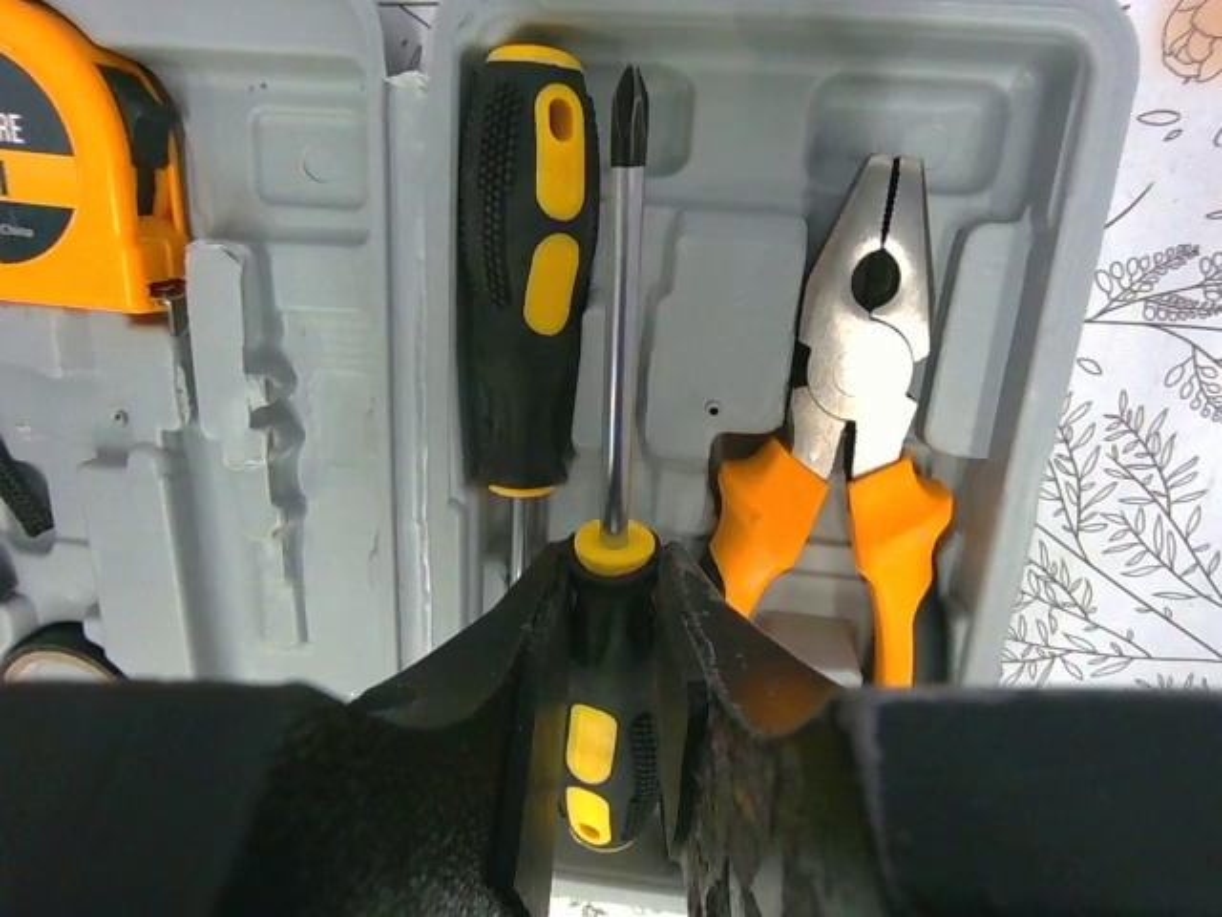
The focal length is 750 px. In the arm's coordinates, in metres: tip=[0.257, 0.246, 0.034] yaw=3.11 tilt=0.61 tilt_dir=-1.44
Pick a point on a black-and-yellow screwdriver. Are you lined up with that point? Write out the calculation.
Black-and-yellow screwdriver: at (516, 247)
Where the gripper would land, going straight down: (614, 560)
Offset right in the image ≈ -0.016 m
Offset up in the image ≈ 0.060 m
Image right, in the arm's axes = (cos(yaw), sin(yaw)) = (cos(3.11), sin(3.11)) = (-1.000, 0.032)
Image up, in the arm's axes = (-sin(yaw), cos(yaw)) = (-0.032, -1.000)
Move = offset right × image right + offset up × image up = -0.016 × (-1.000, 0.032) + 0.060 × (-0.032, -1.000) = (0.014, -0.061) m
Goal = tip + move = (0.257, 0.246) + (0.014, -0.061) = (0.271, 0.185) m
Length of the move = √(0.014² + (-0.061)²) = 0.063 m
Lined up (within 0.02 m)? 0.063 ≥ 0.02, so no
